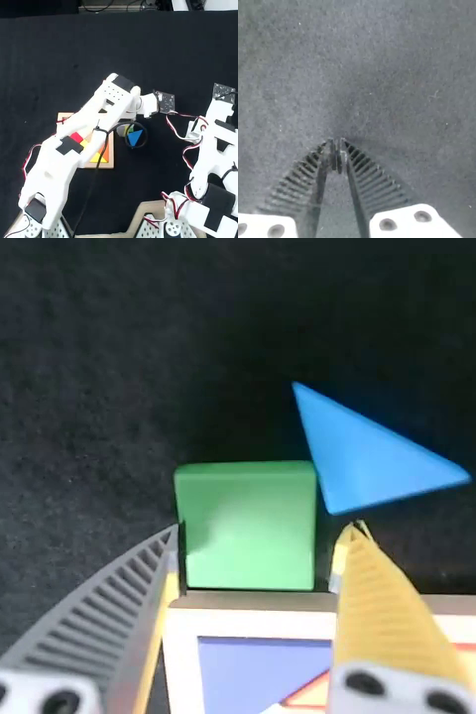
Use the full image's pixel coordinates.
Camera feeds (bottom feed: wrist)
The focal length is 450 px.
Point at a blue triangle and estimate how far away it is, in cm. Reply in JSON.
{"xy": [367, 457], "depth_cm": 10.8}
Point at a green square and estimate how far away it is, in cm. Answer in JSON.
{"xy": [247, 526], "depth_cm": 11.5}
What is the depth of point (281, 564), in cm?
11.8
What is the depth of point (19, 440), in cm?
12.5
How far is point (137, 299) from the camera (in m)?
0.107
